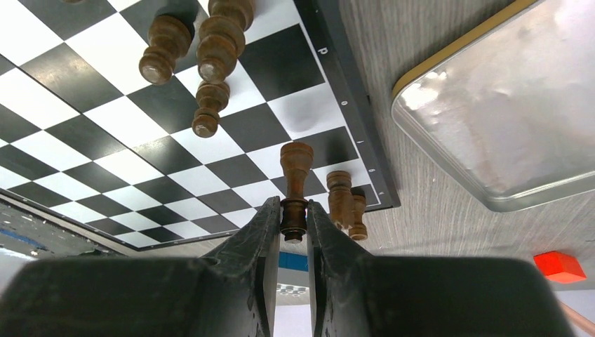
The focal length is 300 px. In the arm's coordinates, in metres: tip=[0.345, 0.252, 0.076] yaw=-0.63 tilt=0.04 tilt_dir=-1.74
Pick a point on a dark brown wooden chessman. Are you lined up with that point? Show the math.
Dark brown wooden chessman: at (296, 151)
Where the gripper would land: (292, 138)
Gap right in the picture ≈ 0.002 m
Gap up in the picture ≈ 0.014 m, after correcting for the viewing angle (in raw pixels, the point is below the landing spot)
Picture right, in the arm's axes = (cos(yaw), sin(yaw)) = (cos(-0.63), sin(-0.63)) = (0.808, -0.589)
Picture up, in the arm's axes = (-sin(yaw), cos(yaw)) = (0.589, 0.808)
Move = gap right · picture right + gap up · picture up = 0.002 · (0.808, -0.589) + 0.014 · (0.589, 0.808) = (0.010, 0.010) m
New position = tip + move = (0.345, 0.252) + (0.010, 0.010) = (0.355, 0.262) m
Distance to move = √(0.010² + 0.010²) = 0.014 m
Lined up (within 0.02 m)? 0.014 < 0.02, so yes
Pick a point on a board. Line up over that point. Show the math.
Board: at (108, 163)
Where the gripper would land: (292, 138)
Gap right in the picture ≈ -0.121 m
Gap up in the picture ≈ -0.025 m
Picture right, in the arm's axes = (cos(yaw), sin(yaw)) = (cos(-0.63), sin(-0.63)) = (0.808, -0.589)
Picture up, in the arm's axes = (-sin(yaw), cos(yaw)) = (0.589, 0.808)
Move = gap right · picture right + gap up · picture up = -0.121 · (0.808, -0.589) + (-0.025) · (0.589, 0.808) = (-0.112, 0.051) m
New position = tip + move = (0.345, 0.252) + (-0.112, 0.051) = (0.233, 0.303) m
Distance to move = √((-0.112)² + 0.051²) = 0.123 m
Lined up to begin with (within 0.02 m)? 0.123 ≥ 0.02, so no
